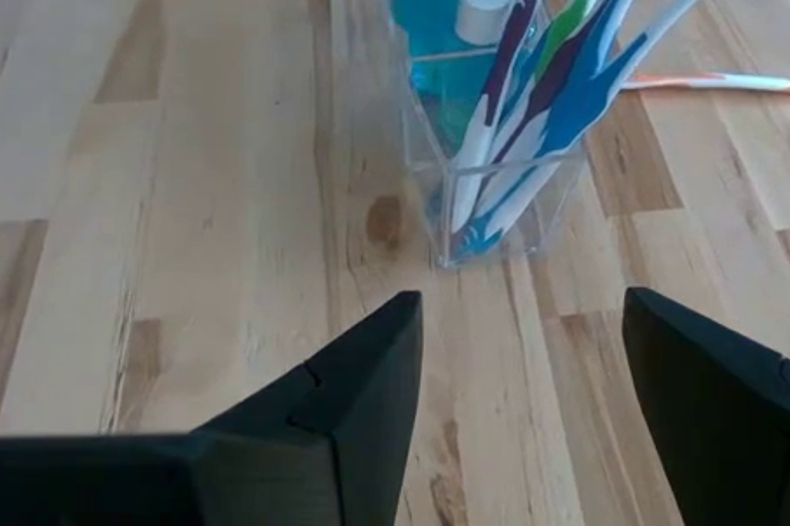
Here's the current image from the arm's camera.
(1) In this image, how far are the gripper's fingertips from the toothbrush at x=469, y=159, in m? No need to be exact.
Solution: 0.12 m
